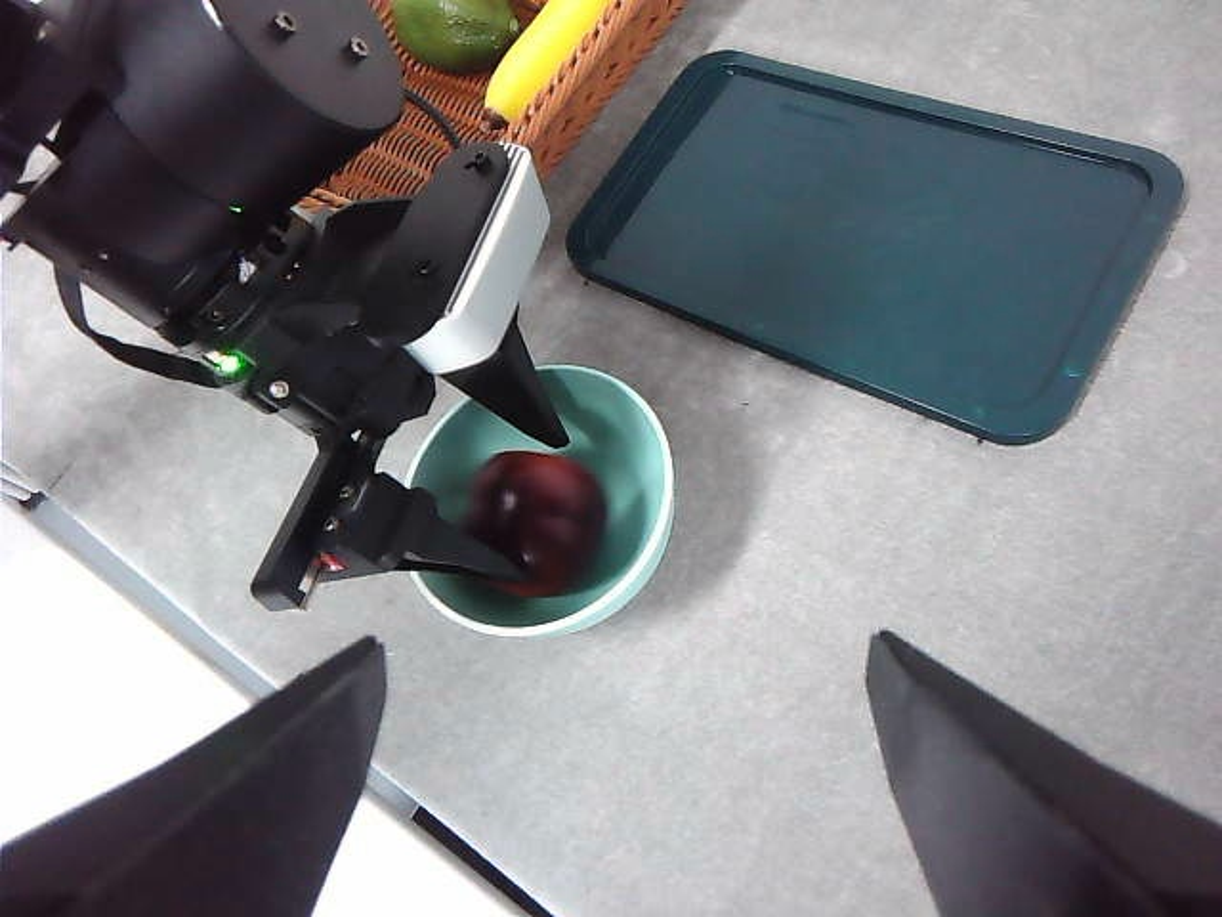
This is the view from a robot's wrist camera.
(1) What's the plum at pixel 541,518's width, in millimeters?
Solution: about 59 mm
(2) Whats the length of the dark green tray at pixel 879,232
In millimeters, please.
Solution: about 268 mm
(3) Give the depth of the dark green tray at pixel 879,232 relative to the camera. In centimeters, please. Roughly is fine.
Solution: about 42 cm
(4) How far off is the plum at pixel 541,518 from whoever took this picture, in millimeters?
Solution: about 343 mm
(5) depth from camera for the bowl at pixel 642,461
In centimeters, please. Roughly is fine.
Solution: about 37 cm
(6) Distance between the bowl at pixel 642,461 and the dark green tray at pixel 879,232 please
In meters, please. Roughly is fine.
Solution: about 0.17 m
